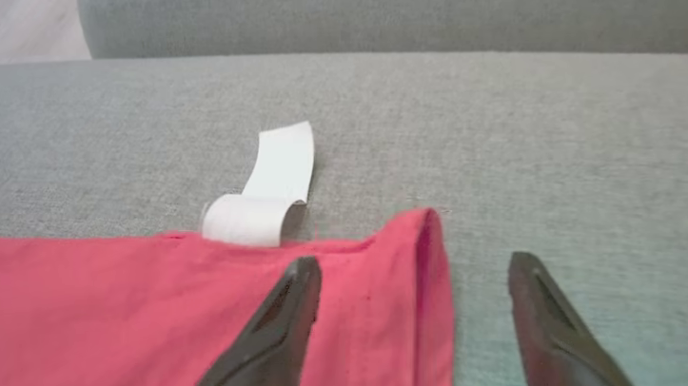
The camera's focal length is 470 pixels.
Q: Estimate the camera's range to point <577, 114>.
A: 175 millimeters
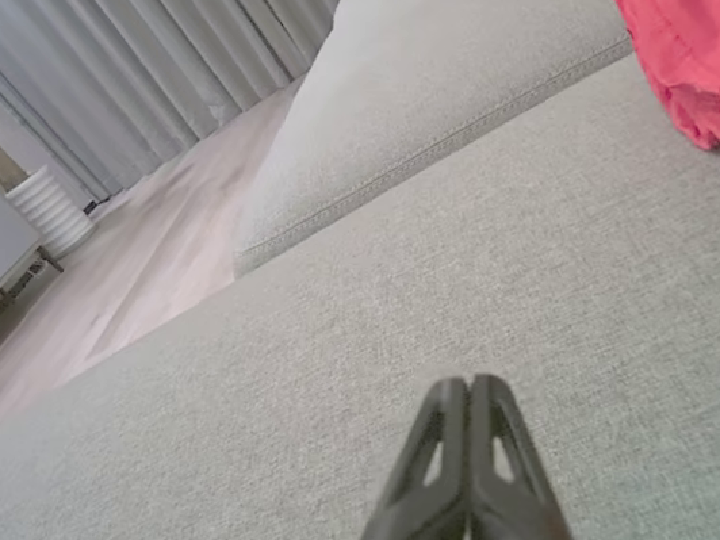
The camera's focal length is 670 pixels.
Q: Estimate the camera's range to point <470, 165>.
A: 388 millimeters
